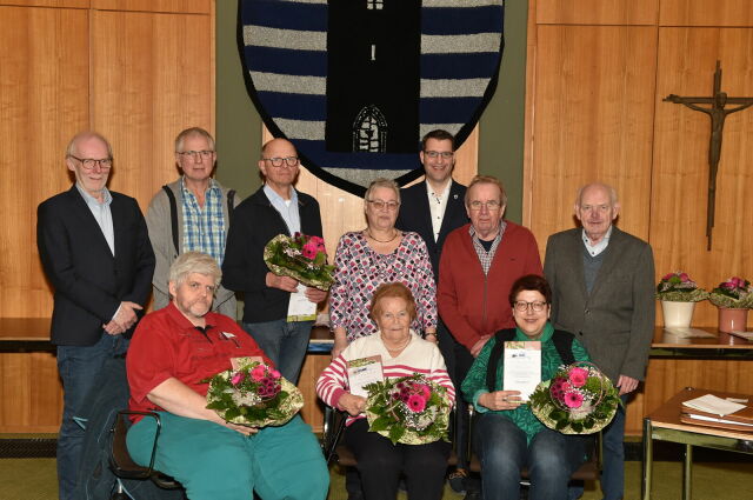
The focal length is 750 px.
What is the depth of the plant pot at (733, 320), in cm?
538.7
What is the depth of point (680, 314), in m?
5.434
